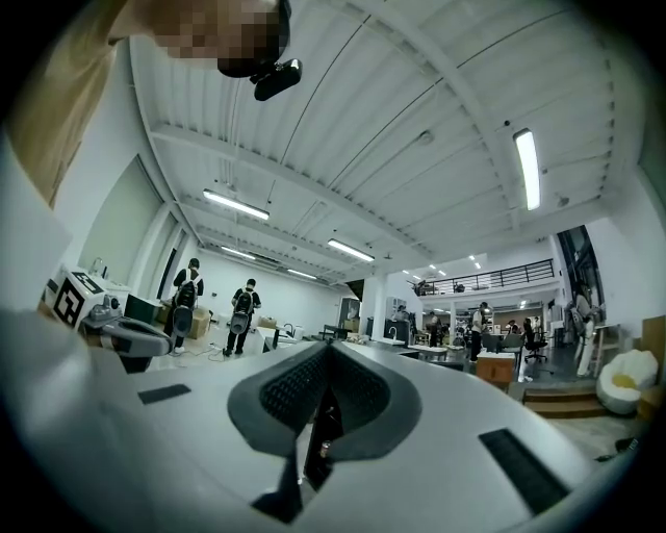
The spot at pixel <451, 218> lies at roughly 232.9 centimeters from the camera.
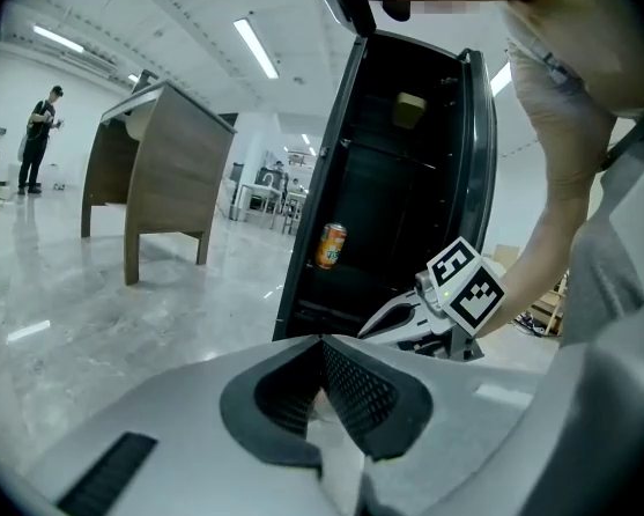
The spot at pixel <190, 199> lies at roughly 64.5 centimeters from the camera.
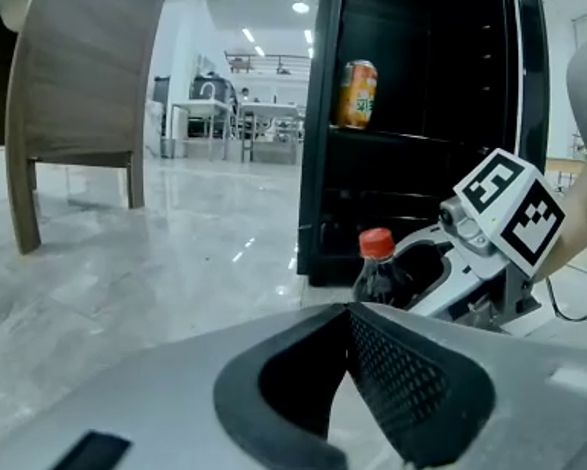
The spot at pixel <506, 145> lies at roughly 26.9 centimeters from the camera.
